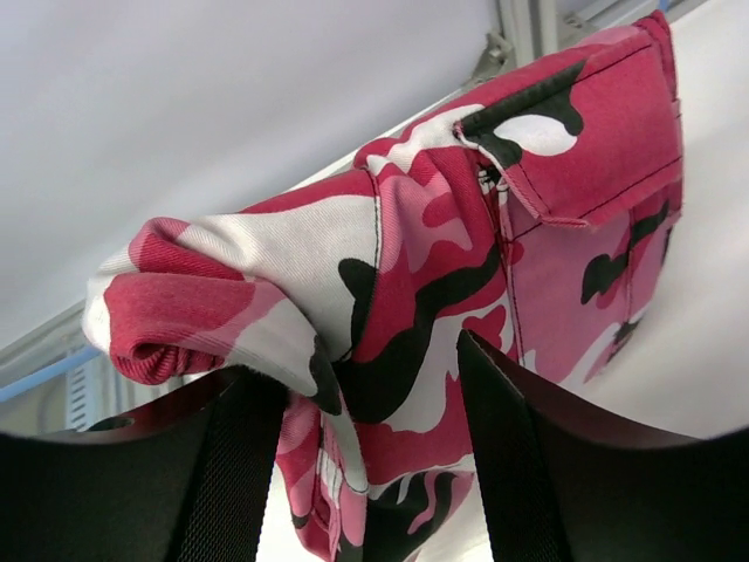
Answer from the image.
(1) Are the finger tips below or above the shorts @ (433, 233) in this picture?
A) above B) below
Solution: B) below
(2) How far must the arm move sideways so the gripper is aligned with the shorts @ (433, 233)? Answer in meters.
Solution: 0.019 m right
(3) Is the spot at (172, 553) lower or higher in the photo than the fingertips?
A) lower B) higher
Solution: A) lower
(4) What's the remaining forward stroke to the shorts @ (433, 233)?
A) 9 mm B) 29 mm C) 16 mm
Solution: B) 29 mm
